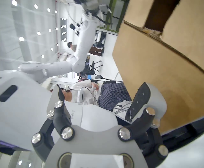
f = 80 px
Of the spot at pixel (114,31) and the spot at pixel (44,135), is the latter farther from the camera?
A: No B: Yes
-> A
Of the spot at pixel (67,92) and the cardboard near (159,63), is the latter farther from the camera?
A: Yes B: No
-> B
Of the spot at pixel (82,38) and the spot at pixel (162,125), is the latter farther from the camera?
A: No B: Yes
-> A
